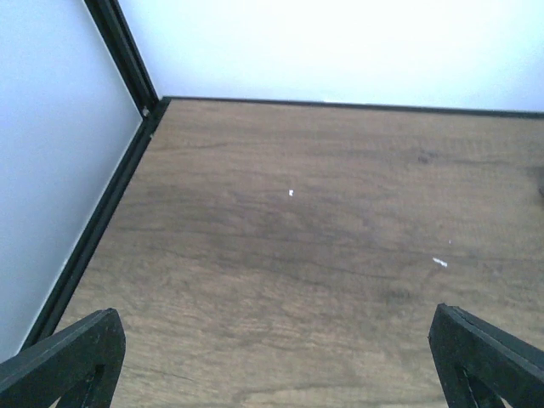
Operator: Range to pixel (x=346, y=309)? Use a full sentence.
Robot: The distance from the camera to pixel (x=346, y=309) is 326 millimeters.
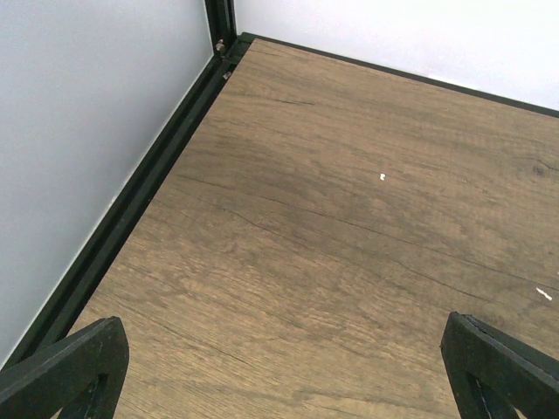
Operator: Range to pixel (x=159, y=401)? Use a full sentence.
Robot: The distance from the camera to pixel (x=159, y=401) is 261 millimeters.
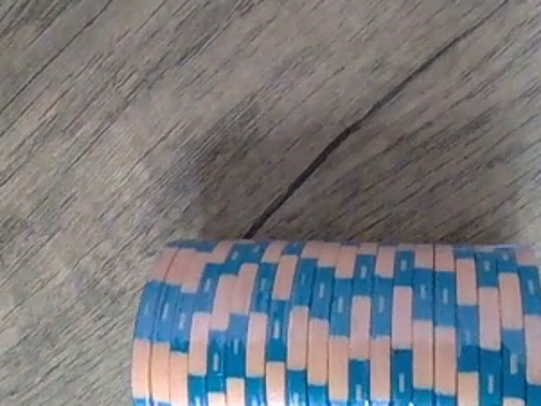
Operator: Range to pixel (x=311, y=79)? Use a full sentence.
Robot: The distance from the camera to pixel (x=311, y=79) is 145 millimeters.
